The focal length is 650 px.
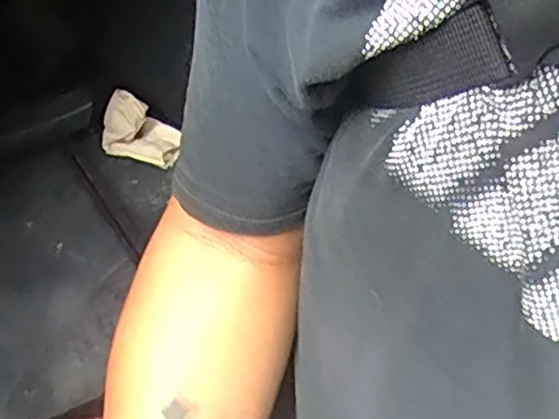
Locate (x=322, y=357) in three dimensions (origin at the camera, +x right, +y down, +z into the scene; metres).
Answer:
(0.023, 0.079, 0.347)

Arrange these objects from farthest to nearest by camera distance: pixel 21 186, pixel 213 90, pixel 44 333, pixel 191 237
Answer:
pixel 21 186, pixel 44 333, pixel 191 237, pixel 213 90

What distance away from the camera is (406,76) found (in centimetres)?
23.6

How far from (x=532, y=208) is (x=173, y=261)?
0.22m

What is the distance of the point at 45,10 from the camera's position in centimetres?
93.6

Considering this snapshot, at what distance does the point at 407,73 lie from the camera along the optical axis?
235 millimetres

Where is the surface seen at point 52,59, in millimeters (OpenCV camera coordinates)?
(-347, -229, 1009)

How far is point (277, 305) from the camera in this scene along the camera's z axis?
0.38m

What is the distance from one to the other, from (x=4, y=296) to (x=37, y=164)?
203 mm

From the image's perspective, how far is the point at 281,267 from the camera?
1.240 feet

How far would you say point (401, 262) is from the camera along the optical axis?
0.858 feet

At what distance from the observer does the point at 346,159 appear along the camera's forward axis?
10.77 inches

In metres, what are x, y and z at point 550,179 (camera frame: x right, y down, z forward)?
(0.086, -0.010, 0.207)

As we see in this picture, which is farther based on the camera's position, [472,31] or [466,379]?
[466,379]

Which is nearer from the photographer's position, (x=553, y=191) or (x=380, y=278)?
(x=553, y=191)

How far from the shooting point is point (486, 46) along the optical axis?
0.21m

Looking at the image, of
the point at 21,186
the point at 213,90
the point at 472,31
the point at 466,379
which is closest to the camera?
the point at 472,31

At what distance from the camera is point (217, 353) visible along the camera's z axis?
1.195ft

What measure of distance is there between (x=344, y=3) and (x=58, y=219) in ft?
2.54

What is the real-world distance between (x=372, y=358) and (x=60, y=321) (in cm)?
58.6

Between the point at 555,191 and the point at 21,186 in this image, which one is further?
the point at 21,186

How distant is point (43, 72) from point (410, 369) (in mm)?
887
